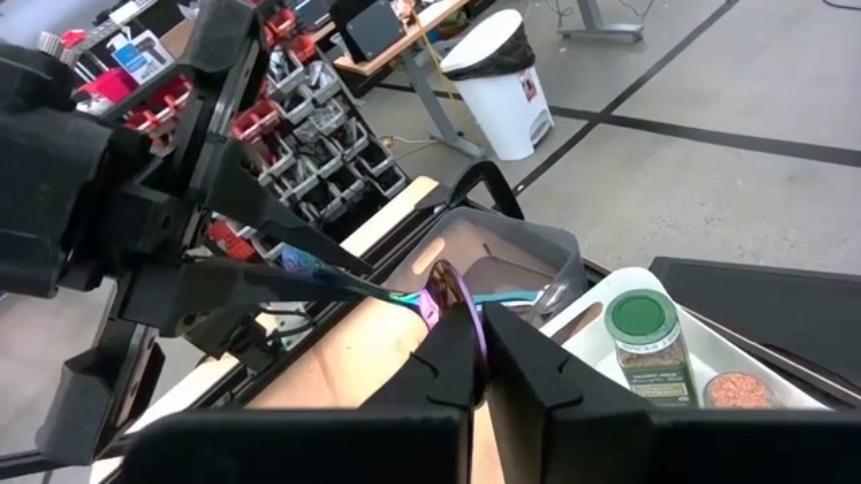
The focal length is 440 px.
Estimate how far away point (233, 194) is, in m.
0.17
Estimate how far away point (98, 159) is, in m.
0.14
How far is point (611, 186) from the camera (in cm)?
182.2
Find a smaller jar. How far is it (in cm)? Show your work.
Location: (643, 327)
Opposite edges: (618, 360), (683, 343)
Size in the image = √((683 − 618)² + (360 − 343)²) = 67 px
True size ≈ 4.2 cm
Depth = focal length × true size / size in the image = 440 × 4.2 / 67 = 27.6 cm
